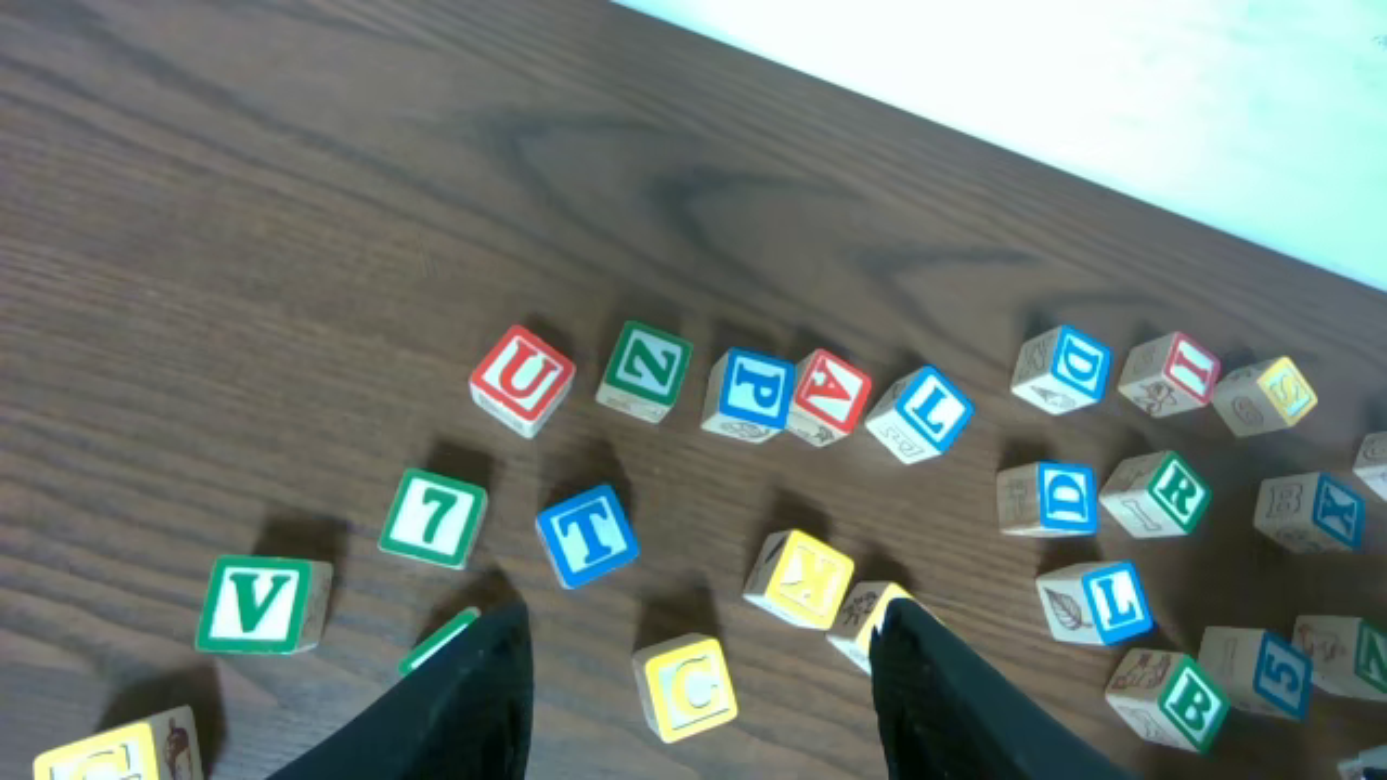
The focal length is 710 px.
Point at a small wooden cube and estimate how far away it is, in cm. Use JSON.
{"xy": [267, 592], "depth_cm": 23.2}
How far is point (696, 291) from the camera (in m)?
0.334
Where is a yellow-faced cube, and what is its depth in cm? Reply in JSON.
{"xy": [681, 668], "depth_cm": 25.8}
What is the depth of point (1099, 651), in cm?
33.7
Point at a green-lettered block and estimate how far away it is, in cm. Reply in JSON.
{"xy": [430, 531], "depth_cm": 24.9}
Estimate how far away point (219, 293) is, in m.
0.282
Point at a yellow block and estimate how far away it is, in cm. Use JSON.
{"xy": [118, 748], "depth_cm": 21.2}
